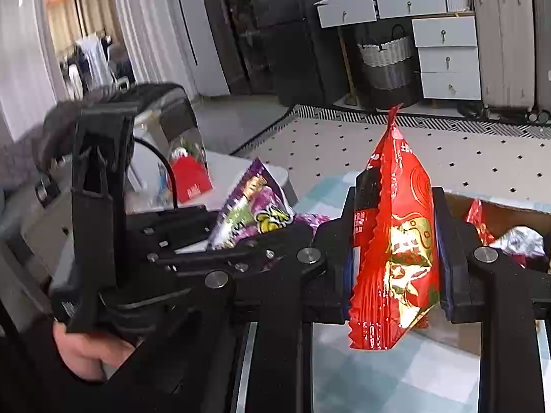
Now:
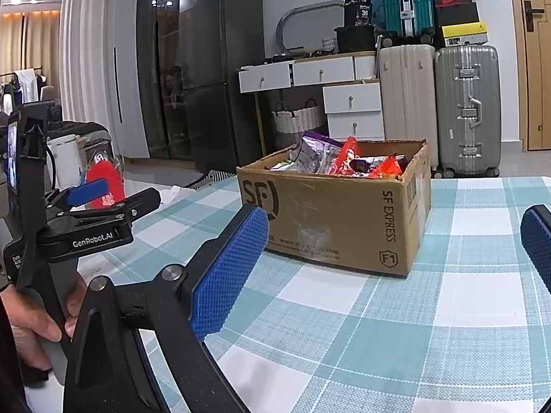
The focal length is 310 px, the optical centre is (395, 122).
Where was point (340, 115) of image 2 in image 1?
[432, 49]
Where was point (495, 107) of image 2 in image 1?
out of view
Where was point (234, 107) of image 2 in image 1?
[316, 42]
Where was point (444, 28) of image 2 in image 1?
out of view
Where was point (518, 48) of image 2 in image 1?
out of view
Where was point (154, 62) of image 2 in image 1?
[225, 3]
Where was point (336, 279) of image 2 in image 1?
[458, 364]
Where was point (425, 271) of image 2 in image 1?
hidden
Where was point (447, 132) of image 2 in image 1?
[545, 73]
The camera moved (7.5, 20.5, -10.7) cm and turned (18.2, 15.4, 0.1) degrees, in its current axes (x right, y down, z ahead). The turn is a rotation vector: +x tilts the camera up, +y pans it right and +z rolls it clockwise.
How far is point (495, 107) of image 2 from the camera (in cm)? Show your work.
Match in image 1: out of view, so can't triangulate
Depth by eye ≈ 182.7 cm
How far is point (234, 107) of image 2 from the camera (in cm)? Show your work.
Match in image 1: (316, 42)
Lens distortion: too large to triangulate
Depth by eye ≈ 219.7 cm
